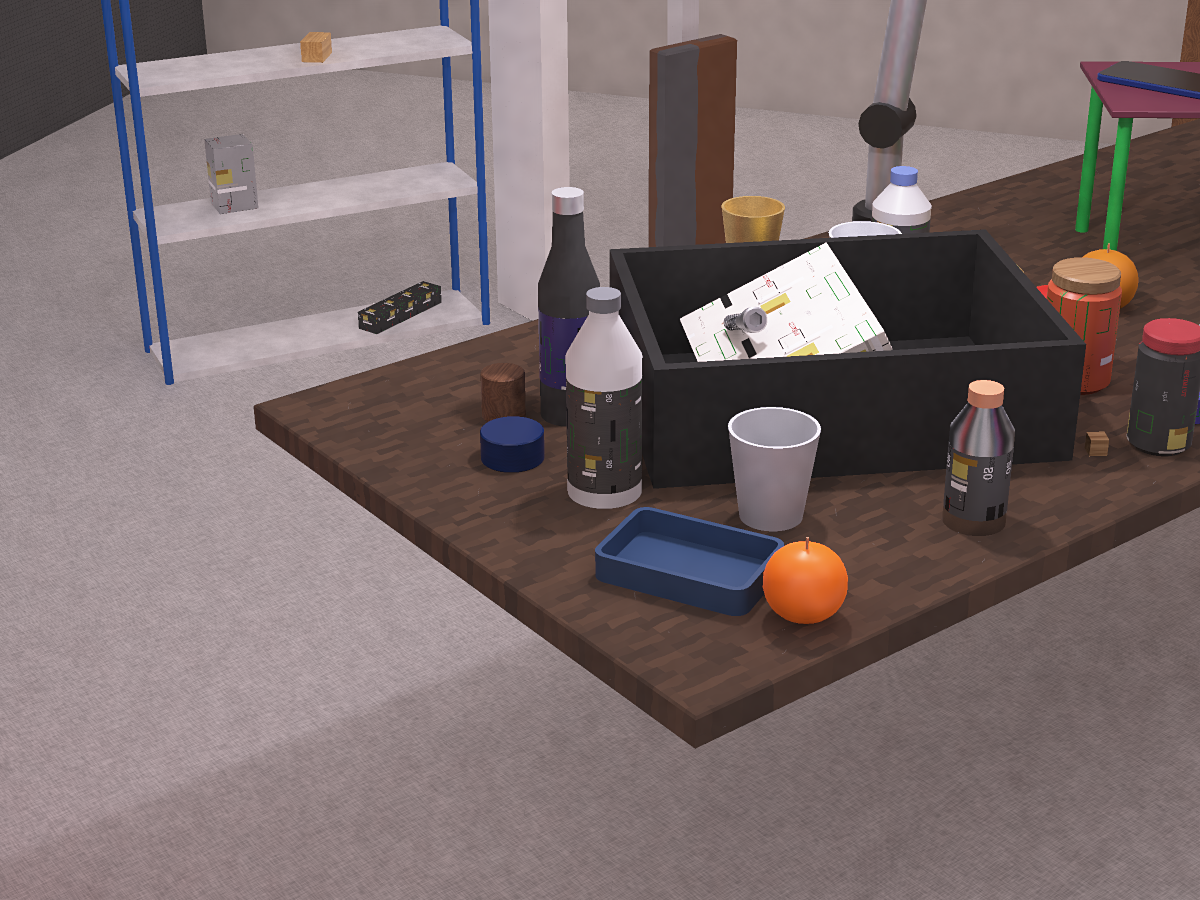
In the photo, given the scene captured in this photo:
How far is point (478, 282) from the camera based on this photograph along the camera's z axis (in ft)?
13.28

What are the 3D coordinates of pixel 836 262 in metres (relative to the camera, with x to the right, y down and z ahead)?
(0.235, -0.186, 1.896)

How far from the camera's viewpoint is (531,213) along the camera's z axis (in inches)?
147.46

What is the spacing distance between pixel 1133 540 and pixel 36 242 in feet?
8.25

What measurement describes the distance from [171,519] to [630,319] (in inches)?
59.47

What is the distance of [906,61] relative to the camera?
2.22 m

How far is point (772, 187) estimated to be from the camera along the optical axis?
457.3 centimetres

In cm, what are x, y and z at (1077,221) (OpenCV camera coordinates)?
(58.5, -28.0, 233.8)

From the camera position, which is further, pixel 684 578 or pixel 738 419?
pixel 738 419

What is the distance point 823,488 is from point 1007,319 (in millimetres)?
314

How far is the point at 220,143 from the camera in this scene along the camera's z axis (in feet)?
11.66

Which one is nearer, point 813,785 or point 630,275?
point 630,275

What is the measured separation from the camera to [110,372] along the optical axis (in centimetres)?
365.4

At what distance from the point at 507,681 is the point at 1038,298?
1.14 meters

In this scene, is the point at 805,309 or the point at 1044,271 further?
the point at 1044,271

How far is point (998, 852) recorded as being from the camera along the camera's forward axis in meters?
2.37

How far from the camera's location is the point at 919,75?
16.217 feet
